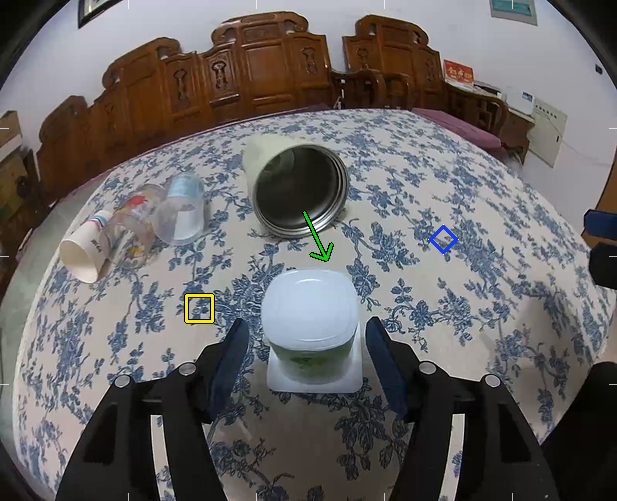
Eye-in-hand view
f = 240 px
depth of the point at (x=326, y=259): 0.211 meters
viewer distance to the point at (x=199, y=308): 0.182 meters
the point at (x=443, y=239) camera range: 0.220 meters
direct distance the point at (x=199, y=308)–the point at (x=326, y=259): 0.119 meters
